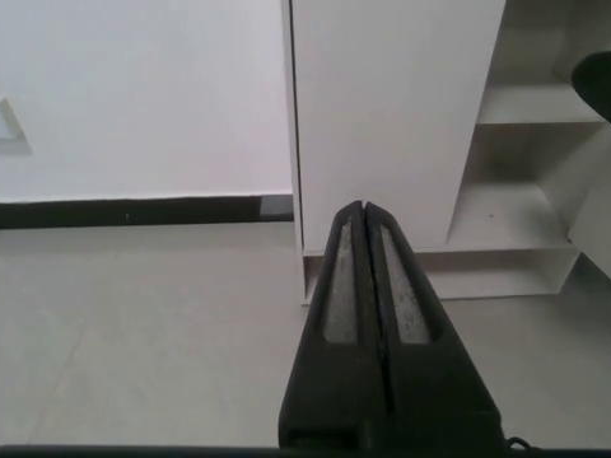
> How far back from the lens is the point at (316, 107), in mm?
about 456 mm
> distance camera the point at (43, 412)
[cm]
about 56.2 cm
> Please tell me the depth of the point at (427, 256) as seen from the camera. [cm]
about 70.6 cm
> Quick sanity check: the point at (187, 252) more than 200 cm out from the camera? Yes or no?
no
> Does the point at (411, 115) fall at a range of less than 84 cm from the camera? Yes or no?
yes
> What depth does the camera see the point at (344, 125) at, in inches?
about 18.5 in
